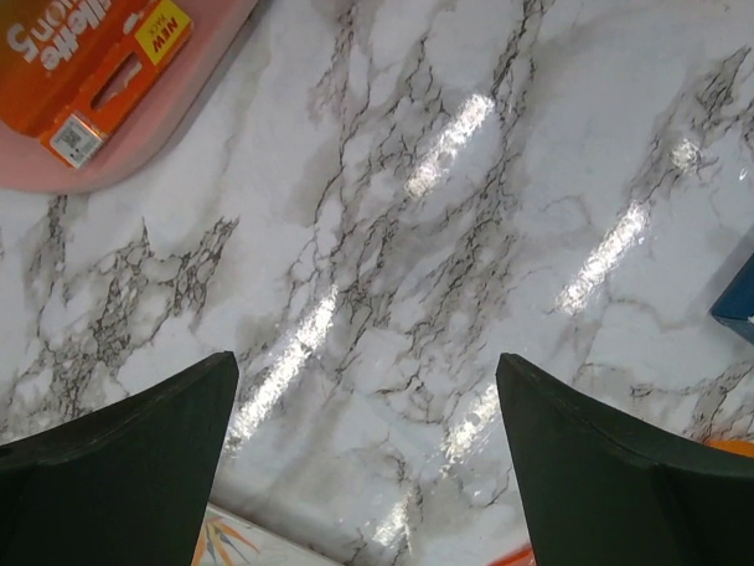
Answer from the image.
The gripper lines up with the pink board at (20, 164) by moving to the left.
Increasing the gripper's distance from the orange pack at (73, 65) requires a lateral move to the right.
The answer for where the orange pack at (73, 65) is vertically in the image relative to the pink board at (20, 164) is up.
